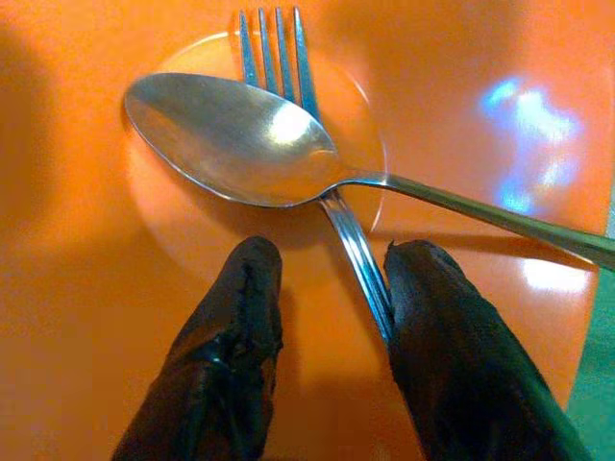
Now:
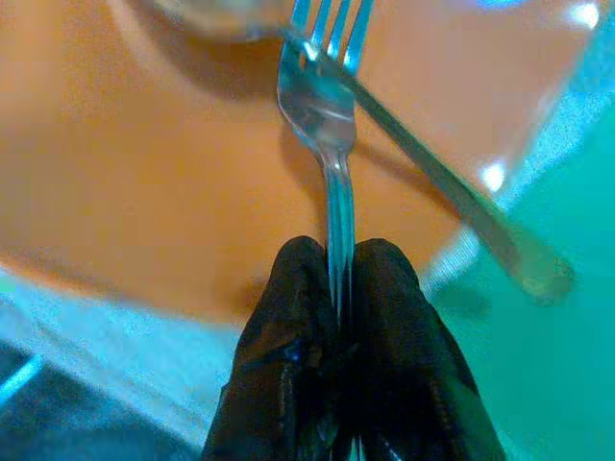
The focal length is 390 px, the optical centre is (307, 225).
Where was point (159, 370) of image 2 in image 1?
out of view
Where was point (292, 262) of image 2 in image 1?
on the gripper
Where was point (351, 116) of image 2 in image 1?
moved
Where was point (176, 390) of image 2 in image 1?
out of view
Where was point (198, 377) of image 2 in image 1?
out of view
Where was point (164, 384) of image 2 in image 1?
out of view
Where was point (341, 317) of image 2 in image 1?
on the gripper
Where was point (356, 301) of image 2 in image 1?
on the gripper
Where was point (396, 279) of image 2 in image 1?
on the gripper
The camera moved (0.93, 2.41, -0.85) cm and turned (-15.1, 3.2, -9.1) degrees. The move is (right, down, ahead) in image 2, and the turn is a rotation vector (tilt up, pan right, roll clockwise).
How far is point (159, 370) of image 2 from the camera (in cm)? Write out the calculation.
In image 1: out of view, so can't triangulate
Estimated depth ≈ 13.3 cm
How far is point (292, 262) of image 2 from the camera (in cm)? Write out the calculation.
In image 1: it moves with the camera, so can't triangulate
Estimated depth ≈ 8.1 cm
